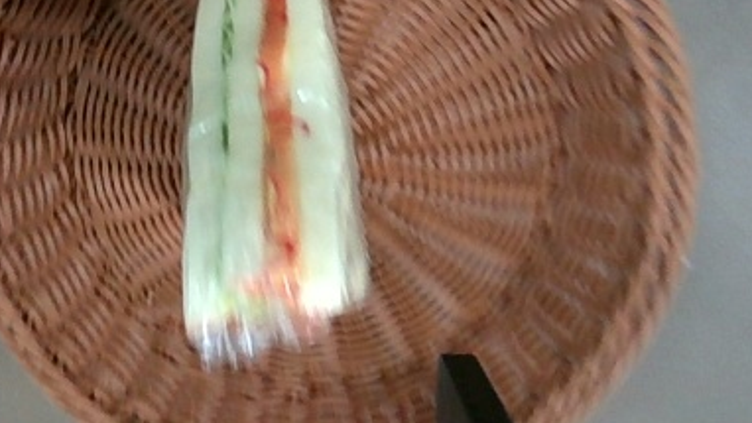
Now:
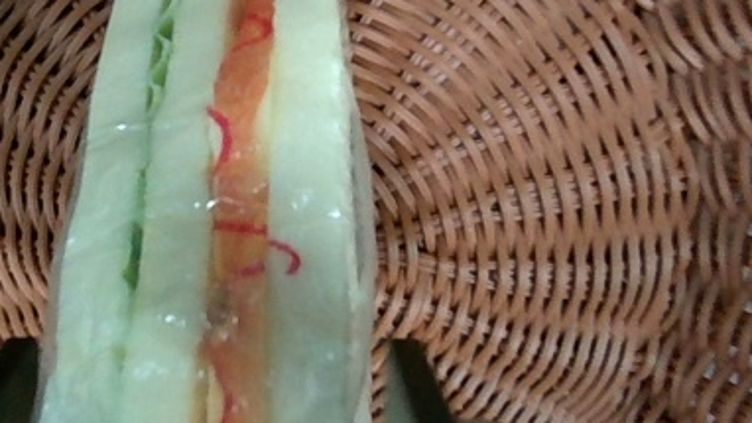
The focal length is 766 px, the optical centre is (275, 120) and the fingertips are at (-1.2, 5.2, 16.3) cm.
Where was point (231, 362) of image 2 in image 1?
[277, 175]
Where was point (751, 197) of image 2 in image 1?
[584, 101]
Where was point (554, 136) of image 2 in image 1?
[463, 73]
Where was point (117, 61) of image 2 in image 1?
[203, 44]
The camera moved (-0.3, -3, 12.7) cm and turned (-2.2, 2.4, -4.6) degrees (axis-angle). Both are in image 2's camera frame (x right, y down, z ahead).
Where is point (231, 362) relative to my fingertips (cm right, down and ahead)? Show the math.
Same point in image 1: (277, 175)
Lens distortion: small
Without the rotation = (277, 175) rotated by (2.2, -2.4, 4.6) degrees = (242, 144)
Shift in y = 144 - 362 = -218 px
Pixels from centre = 144 - 120 = 24 px
Depth = (focal length * move down - pixels from centre * move ahead) / shift = (766 * (-3) - 24 * 12.7) / (-218) = (-2298 - 304.8) / (-218) = -2602.8 / (-218) = 11.9 cm
Right of the camera = (x - centre x) * depth / focal length = (231 - 275) * 11.9 / 766 = -0.7 cm
Down from the camera = (y - centre y) * depth / focal length = (362 - 120) * 11.9 / 766 = 3.8 cm
Offset = (right, down, depth) - fingertips = (-0.7, 3.8, 11.9) - (-1.2, 5.2, 16.3) = (0.5, -1.4, -4.4) cm
Between the fingers? no
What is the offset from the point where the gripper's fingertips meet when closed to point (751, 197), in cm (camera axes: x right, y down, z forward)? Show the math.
Same point in image 1: (584, 101)
Lens distortion: small
Without the rotation = (584, 101) rotated by (2.2, -2.4, 4.6) degrees = (549, 95)
Shift in x = 549 - 751 = -202 px
Pixels from centre = 549 - 275 = 274 px
Depth = (focal length * move right - pixels from centre * move ahead) / shift = (766 * (-0.3) - 274 * 12.7) / (-202) = (-229.8 - 3479.8) / (-202) = -3709.6 / (-202) = 18.4 cm
Right of the camera = (x - centre x) * depth / focal length = (751 - 275) * 18.4 / 766 = 11.4 cm
Down from the camera = (y - centre y) * depth / focal length = (197 - 120) * 18.4 / 766 = 1.8 cm
Offset = (right, down, depth) - fingertips = (11.4, 1.8, 18.4) - (-1.2, 5.2, 16.3) = (12.6, -3.4, 2.1) cm
Between the fingers? no
